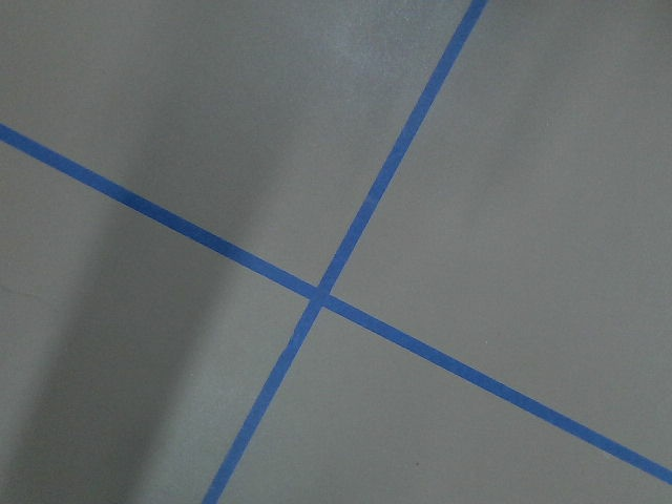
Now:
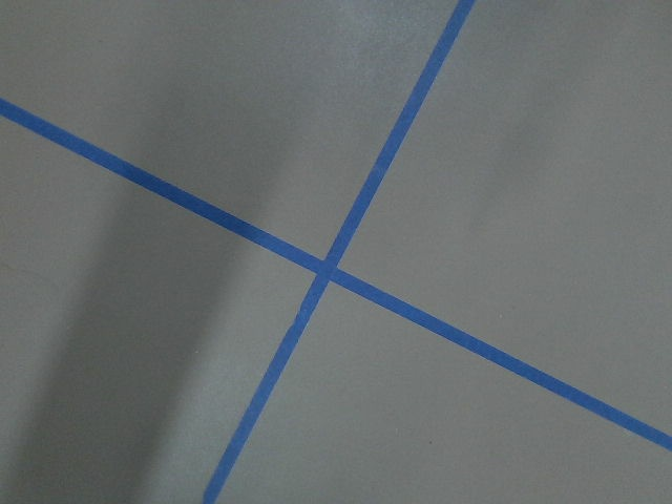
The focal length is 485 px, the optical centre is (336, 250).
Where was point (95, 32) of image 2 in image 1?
[98, 63]
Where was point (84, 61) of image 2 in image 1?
[87, 91]
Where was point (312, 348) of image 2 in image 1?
[304, 371]
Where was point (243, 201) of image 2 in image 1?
[239, 228]
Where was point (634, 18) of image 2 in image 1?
[617, 59]
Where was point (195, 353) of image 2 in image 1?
[190, 375]
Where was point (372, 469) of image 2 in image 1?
[360, 490]
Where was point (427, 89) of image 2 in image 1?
[419, 124]
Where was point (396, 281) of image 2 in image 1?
[386, 308]
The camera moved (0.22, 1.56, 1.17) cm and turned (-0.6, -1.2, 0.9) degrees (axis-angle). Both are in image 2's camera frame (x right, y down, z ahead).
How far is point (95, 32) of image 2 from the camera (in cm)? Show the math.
Match in image 1: (98, 63)
Lens distortion: small
With the camera's turn undone = (98, 63) rotated by (0.6, 1.2, -0.9) degrees = (107, 63)
Shift in y = 63 - 32 = 31 px
Pixels from centre = 63 - 250 = -187 px
Depth = (focal length * move down - pixels from centre * move ahead) / shift = (485 * 1.56 - (-187) * 1.17) / 31 = (756.6 - (-218.79)) / 31 = 975.39 / 31 = 31.5 cm
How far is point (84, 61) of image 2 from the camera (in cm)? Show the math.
Match in image 1: (87, 91)
Lens distortion: small
With the camera's turn undone = (87, 91) rotated by (0.6, 1.2, -0.9) degrees = (96, 91)
Shift in y = 91 - 61 = 30 px
Pixels from centre = 91 - 250 = -159 px
Depth = (focal length * move down - pixels from centre * move ahead) / shift = (485 * 1.56 - (-159) * 1.17) / 30 = (756.6 - (-186.03)) / 30 = 942.63 / 30 = 31.4 cm
